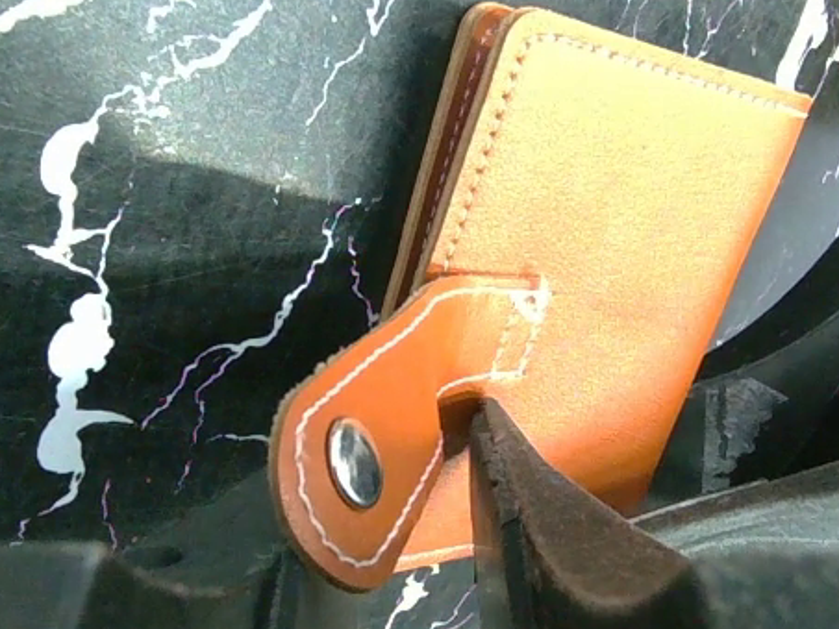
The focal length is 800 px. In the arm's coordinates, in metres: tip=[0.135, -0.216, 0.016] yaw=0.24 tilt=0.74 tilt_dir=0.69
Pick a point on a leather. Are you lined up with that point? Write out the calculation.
Leather: at (606, 152)
Spot straight below the gripper: (382, 386)
Offset right in the picture: about 0.030 m
Offset up in the picture: about 0.047 m
Picture right, in the arm's axes = (cos(yaw), sin(yaw)) = (cos(0.24), sin(0.24)) = (0.971, 0.238)
Picture up, in the arm's axes = (-sin(yaw), cos(yaw)) = (-0.238, 0.971)
Move = offset right * picture right + offset up * picture up = 0.030 * (0.971, 0.238) + 0.047 * (-0.238, 0.971) = (0.018, 0.053) m
Goal = tip + move = (0.135, -0.216) + (0.018, 0.053) = (0.153, -0.163) m
Length of the move = sqrt(0.018^2 + 0.053^2) = 0.056 m
Lined up (within 0.02 m)? 0.056 >= 0.02, so no
